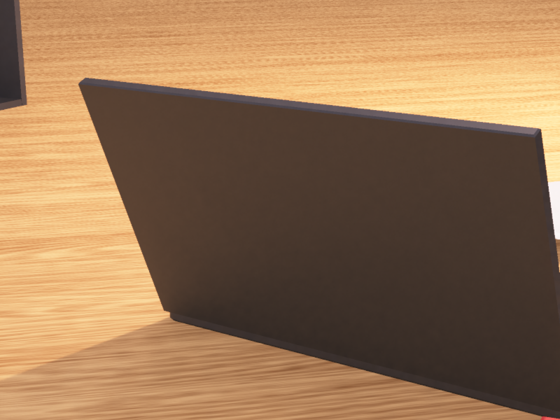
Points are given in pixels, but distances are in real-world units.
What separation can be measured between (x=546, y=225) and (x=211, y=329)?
12.23 inches

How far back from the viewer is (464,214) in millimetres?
636

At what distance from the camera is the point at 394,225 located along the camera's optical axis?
2.203ft

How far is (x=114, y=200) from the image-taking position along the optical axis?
1197 mm

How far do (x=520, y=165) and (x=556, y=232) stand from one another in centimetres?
47.0

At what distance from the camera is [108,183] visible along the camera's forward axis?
1269 mm

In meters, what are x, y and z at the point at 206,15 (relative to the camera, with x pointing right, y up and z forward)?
(-0.183, 0.489, 2.905)

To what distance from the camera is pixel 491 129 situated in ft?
1.941

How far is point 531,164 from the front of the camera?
0.589 meters

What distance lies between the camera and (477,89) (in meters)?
1.801

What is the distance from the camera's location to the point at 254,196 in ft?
2.381

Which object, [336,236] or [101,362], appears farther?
[101,362]

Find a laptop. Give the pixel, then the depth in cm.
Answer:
(346, 234), 69.9 cm

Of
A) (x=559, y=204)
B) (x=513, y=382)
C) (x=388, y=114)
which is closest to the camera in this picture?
(x=388, y=114)

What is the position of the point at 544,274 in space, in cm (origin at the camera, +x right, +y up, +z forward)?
(14.4, -3.5, 62.9)

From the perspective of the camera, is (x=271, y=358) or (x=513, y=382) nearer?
(x=513, y=382)

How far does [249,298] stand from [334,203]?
0.135 m

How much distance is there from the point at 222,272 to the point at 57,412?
15.0 cm
